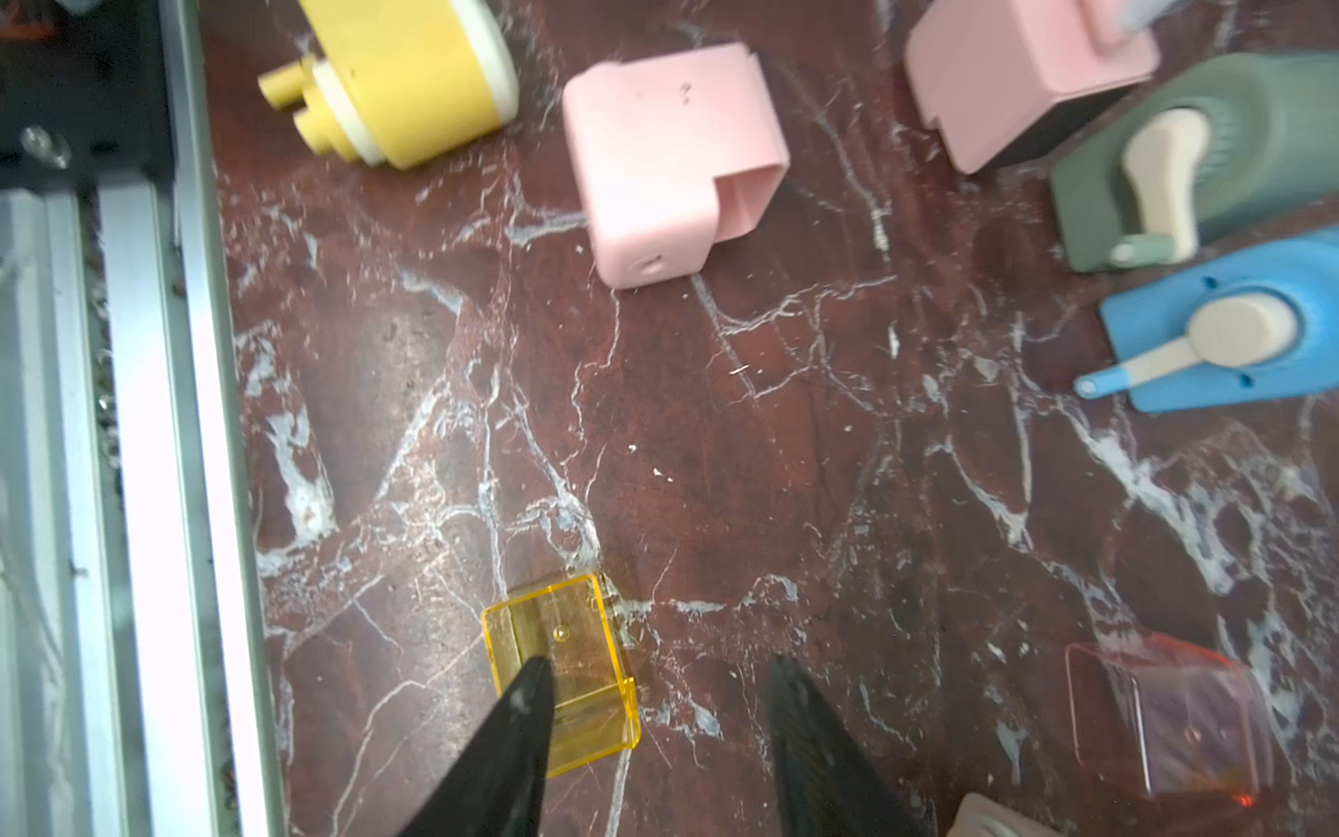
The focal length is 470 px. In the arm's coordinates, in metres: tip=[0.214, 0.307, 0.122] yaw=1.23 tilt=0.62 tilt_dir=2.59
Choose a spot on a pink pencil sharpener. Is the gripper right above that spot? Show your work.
Pink pencil sharpener: at (676, 144)
Where the gripper would land: (621, 575)
Error right in the picture ≈ 0.013 m
Error up in the picture ≈ 0.152 m
Picture right, in the arm's axes = (cos(yaw), sin(yaw)) = (cos(1.23), sin(1.23)) = (0.334, 0.942)
Picture up, in the arm's axes = (-sin(yaw), cos(yaw)) = (-0.942, 0.334)
Move = error right · picture right + error up · picture up = 0.013 · (0.334, 0.942) + 0.152 · (-0.942, 0.334) = (-0.139, 0.063) m
New position = tip + move = (0.214, 0.307) + (-0.139, 0.063) = (0.075, 0.370) m
Distance to move = √((-0.139)² + 0.063²) = 0.153 m
Lined up (within 0.02 m)? 0.153 ≥ 0.02, so no
